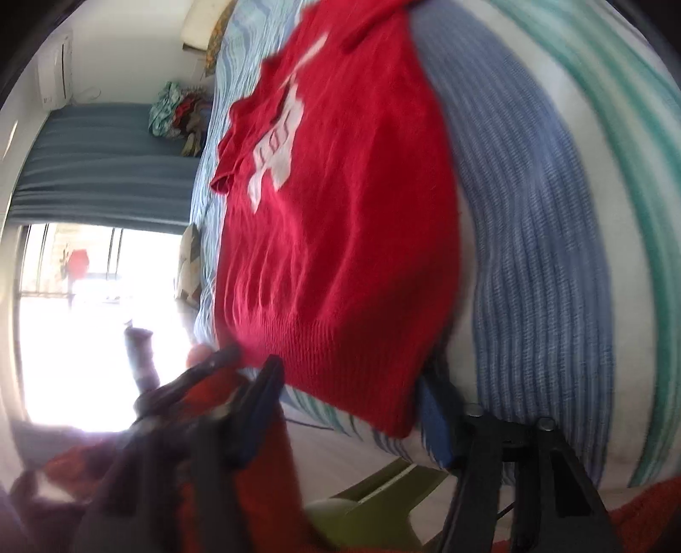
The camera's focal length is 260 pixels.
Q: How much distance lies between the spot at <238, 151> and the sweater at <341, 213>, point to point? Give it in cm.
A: Around 31.2 cm.
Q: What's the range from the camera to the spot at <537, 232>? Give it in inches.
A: Approximately 2.4 in.
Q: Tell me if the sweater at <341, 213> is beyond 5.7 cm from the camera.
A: yes
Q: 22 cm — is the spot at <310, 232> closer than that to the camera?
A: yes
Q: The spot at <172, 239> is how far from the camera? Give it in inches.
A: Maybe 72.4 in.
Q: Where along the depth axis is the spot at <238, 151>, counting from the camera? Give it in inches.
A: Roughly 13.3 in.
